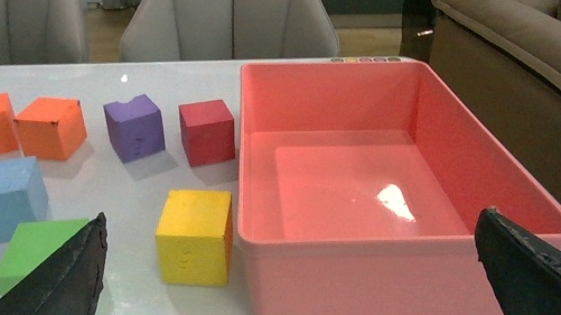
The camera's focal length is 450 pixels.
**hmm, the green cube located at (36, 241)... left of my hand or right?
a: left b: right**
a

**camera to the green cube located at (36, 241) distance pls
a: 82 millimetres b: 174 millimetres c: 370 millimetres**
c

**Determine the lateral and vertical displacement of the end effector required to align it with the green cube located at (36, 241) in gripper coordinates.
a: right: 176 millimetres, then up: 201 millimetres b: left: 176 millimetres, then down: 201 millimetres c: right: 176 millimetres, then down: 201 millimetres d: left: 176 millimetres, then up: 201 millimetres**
b

